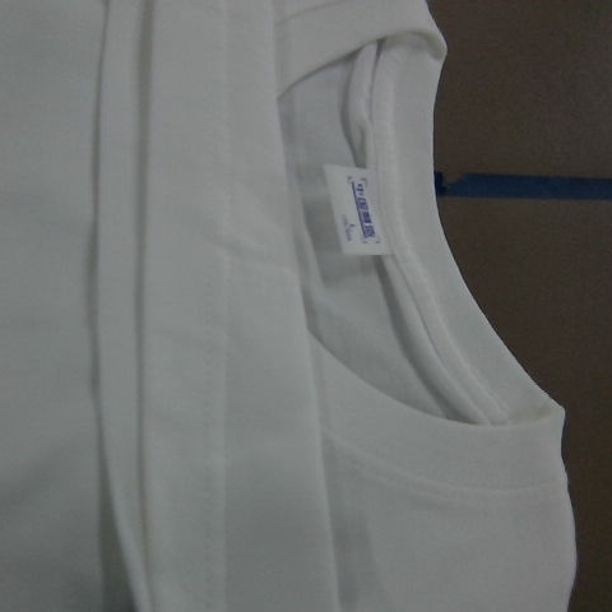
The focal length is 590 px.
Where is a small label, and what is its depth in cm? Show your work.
Pixel: (353, 194)
Endpoints: (347, 167), (365, 254)
Size in pixels = √((365 − 347)² + (254 − 167)²) = 89 px
Real size ≈ 3.0 cm
Depth = focal length × real size / size in pixels = 590 × 3.0 / 89 = 19.9 cm
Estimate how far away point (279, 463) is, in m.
0.160
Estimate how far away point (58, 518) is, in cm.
13.8
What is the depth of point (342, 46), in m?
0.215
